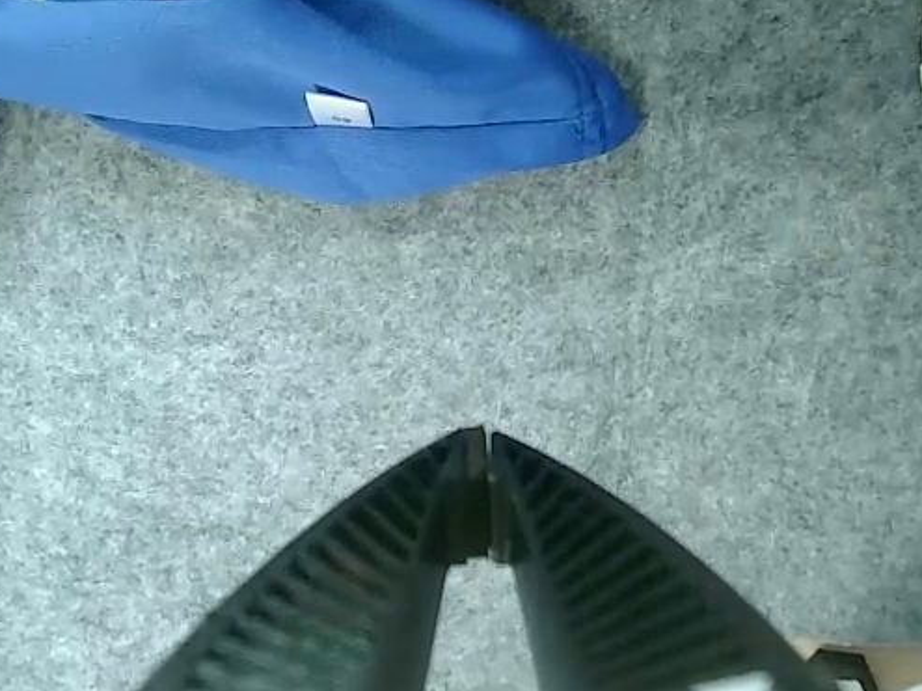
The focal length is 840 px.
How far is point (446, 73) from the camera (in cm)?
19.1
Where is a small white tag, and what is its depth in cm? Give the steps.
Pixel: (328, 108)
Opposite edges: (307, 108), (369, 111)
Size in pixels = sqrt((369 - 307)^2 + (111 - 108)^2) = 62 px
Real size ≈ 1.4 cm
Depth = focal length * real size / size in pixels = 840 * 1.4 / 62 = 19.0 cm
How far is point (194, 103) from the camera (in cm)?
19.1
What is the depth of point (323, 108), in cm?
19.3
